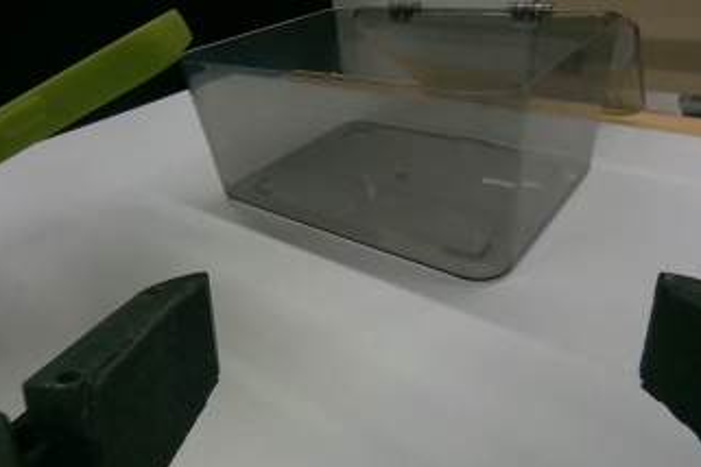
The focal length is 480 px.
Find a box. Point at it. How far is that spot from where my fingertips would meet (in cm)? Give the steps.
Where the fingertips would meet: pixel (423, 288), depth: about 11.2 cm
Box: pixel (400, 118), depth: about 21.5 cm
Forward = object depth - fingertip depth = 21.5 - 11.2 = 10.3 cm
Right of the fingertips: about -0.2 cm
Down from the fingertips: about -7.1 cm
Total distance = sqrt(forward^2 + right^2 + down^2) = sqrt(10.3^2 + (-0.2)^2 + (-7.1)^2) = 12.5 cm
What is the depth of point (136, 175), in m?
0.397
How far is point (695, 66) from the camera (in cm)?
118.4
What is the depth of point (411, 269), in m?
0.259
